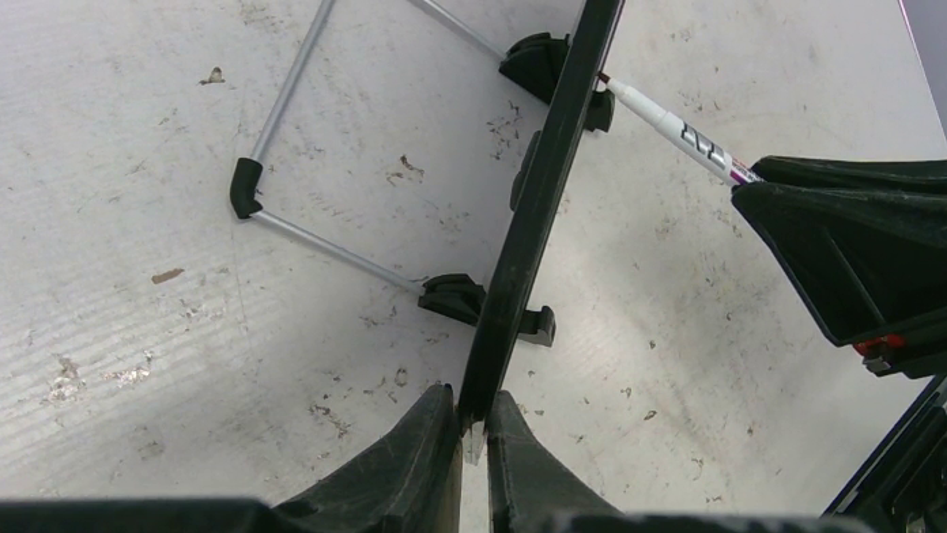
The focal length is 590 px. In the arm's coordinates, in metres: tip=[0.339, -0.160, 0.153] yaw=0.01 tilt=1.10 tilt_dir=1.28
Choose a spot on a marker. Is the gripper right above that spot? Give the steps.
Marker: at (709, 155)
Going straight down, the gripper lands at: (328, 405)
Error right in the image ≈ 0.133 m
Error up in the image ≈ 0.109 m
Image right, in the arm's axes = (cos(yaw), sin(yaw)) = (cos(0.01), sin(0.01)) = (1.000, 0.010)
Image up, in the arm's axes = (-sin(yaw), cos(yaw)) = (-0.010, 1.000)
Move = error right × image right + error up × image up = 0.133 × (1.000, 0.010) + 0.109 × (-0.010, 1.000) = (0.132, 0.110) m
New position = tip + move = (0.339, -0.160) + (0.132, 0.110) = (0.471, -0.050) m
Length of the move = √(0.132² + 0.110²) = 0.172 m
Lined up (within 0.02 m)? 0.172 ≥ 0.02, so no
